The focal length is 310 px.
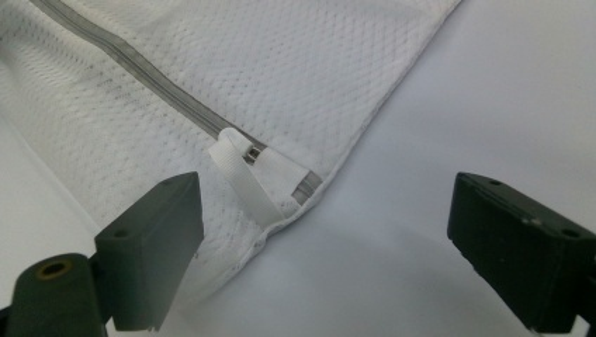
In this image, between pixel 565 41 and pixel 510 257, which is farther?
pixel 565 41

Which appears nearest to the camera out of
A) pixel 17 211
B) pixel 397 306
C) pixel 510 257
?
pixel 510 257

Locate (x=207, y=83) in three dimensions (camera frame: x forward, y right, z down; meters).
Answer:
(0.176, -0.052, -0.049)

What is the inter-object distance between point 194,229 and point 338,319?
0.062m

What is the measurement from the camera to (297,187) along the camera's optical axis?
5.39 inches

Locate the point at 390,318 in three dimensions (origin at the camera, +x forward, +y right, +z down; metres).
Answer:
(0.110, 0.033, 0.054)

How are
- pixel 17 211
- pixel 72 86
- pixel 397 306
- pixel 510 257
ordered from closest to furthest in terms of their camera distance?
pixel 510 257
pixel 397 306
pixel 17 211
pixel 72 86

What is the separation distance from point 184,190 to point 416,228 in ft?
0.299

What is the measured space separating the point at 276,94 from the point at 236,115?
2.5cm

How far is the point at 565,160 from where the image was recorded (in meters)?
0.131

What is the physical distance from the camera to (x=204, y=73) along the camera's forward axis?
17.9 centimetres

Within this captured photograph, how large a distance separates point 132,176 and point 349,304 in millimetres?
116

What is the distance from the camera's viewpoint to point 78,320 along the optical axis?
0.155 feet

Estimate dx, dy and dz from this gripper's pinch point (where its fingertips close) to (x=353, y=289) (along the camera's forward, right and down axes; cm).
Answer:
(0.3, 1.2, 4.0)

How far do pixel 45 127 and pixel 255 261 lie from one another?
150mm

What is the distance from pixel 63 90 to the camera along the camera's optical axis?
0.601 ft

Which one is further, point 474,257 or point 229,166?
point 229,166

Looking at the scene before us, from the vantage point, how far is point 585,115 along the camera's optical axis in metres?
0.141

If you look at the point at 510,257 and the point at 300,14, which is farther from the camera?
the point at 300,14

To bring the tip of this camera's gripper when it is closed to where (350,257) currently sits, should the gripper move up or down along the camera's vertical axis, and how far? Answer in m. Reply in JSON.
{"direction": "down", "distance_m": 0.029}

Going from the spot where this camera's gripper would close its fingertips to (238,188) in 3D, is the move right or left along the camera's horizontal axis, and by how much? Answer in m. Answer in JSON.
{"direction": "left", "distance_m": 0.035}

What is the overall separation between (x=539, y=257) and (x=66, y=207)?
186mm

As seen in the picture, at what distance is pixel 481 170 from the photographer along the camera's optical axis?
133 millimetres

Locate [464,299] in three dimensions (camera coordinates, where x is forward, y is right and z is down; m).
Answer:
(0.110, 0.060, 0.048)

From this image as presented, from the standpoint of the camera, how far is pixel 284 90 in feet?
0.552

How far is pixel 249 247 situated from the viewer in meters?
0.126

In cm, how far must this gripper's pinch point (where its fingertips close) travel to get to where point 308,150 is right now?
3.8
